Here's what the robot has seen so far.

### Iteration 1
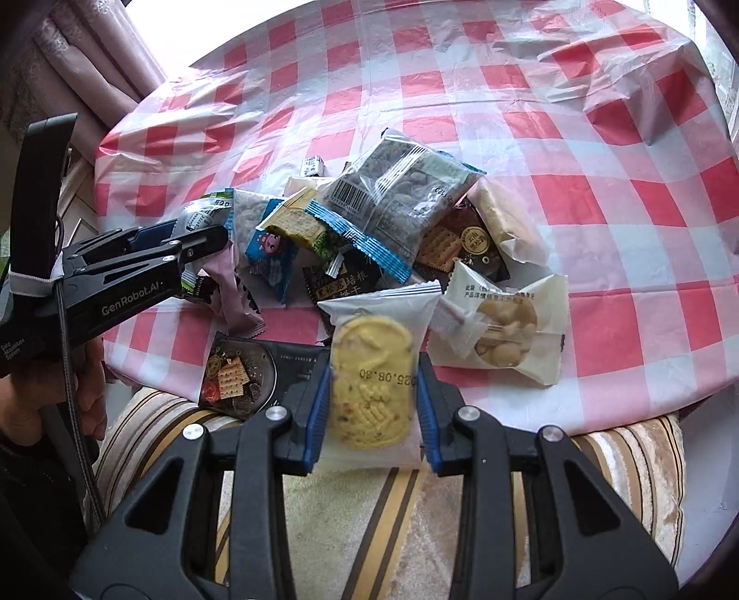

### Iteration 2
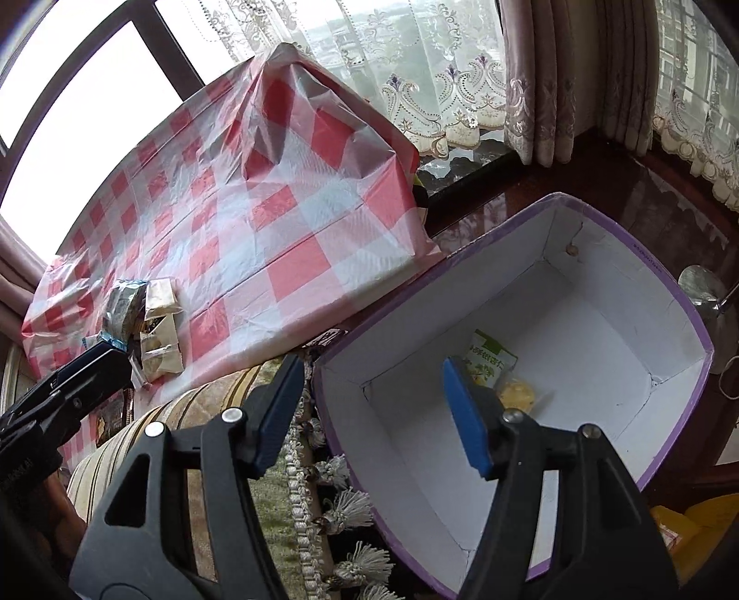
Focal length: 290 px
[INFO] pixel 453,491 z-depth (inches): 8.9
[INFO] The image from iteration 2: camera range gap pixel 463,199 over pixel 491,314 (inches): 28.7
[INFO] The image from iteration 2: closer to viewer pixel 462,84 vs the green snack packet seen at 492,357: green snack packet seen at 492,357
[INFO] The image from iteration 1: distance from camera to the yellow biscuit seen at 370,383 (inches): 4.1
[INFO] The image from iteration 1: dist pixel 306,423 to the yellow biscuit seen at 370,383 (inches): 1.4
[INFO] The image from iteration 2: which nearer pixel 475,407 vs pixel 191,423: pixel 475,407
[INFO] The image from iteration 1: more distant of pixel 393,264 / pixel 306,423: pixel 393,264
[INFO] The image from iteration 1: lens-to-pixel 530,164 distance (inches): 8.2
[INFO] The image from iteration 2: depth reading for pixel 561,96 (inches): 25.4
